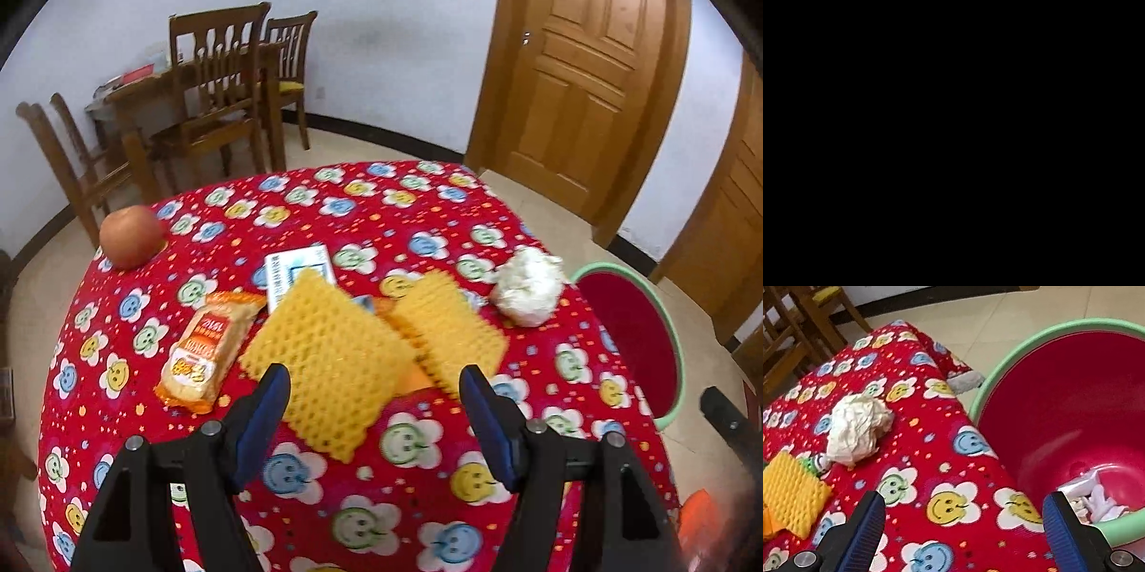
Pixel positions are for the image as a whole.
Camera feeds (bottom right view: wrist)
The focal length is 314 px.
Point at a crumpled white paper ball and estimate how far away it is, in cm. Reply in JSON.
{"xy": [858, 429], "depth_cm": 25.7}
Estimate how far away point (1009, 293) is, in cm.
166.3
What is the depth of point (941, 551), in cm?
18.5
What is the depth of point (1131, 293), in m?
1.257
